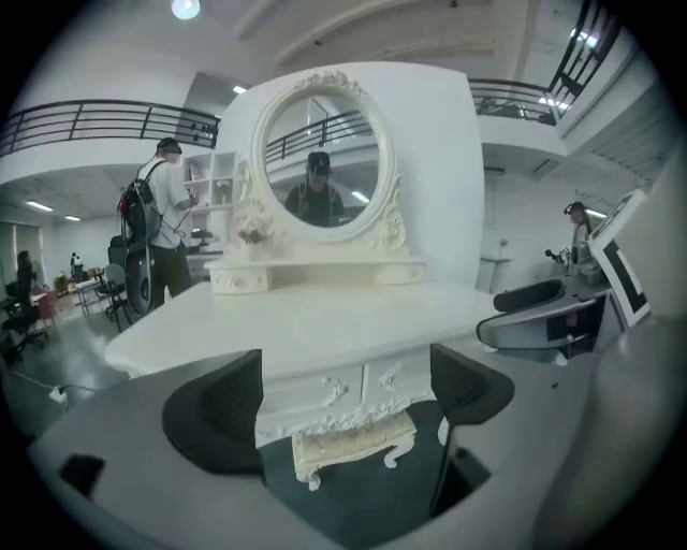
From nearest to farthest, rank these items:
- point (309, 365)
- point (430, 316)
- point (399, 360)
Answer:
point (309, 365), point (399, 360), point (430, 316)

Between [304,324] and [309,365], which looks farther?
[304,324]

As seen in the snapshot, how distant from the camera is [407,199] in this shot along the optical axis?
30.01 inches

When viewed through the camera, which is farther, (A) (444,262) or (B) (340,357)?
(A) (444,262)

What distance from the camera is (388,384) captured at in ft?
0.923

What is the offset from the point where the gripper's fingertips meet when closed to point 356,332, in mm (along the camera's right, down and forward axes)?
(17, 60, 176)

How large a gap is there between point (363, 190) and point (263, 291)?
519mm

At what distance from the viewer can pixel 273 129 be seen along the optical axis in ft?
1.443

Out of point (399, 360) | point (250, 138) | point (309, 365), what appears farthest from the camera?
point (250, 138)

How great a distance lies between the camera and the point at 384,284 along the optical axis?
0.550 meters

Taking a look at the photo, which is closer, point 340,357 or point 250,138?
point 340,357

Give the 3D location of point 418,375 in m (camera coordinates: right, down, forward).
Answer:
(0.162, 0.227, 0.297)

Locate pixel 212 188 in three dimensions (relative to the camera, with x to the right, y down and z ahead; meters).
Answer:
(-1.366, -0.862, 1.301)

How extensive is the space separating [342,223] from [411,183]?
1.560 ft

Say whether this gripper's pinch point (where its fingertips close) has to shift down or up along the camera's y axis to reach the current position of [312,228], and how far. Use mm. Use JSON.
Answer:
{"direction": "up", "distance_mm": 203}

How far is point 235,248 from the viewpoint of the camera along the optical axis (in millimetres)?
464

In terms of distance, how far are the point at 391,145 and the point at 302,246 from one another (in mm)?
531

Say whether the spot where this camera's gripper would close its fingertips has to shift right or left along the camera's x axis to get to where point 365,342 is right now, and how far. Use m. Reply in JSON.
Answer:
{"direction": "right", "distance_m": 0.030}

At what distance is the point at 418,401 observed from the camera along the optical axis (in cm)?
31.8

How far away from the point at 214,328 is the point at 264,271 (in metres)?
0.206

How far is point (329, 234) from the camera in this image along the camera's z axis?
0.561 metres

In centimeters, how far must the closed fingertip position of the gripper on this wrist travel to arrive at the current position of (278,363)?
15.7

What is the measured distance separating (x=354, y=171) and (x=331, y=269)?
42.2cm

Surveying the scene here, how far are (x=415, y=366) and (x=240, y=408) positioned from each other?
1.085ft

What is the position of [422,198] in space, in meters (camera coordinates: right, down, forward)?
(0.406, -0.375, 0.741)

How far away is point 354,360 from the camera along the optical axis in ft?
0.790

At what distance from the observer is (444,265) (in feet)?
2.529
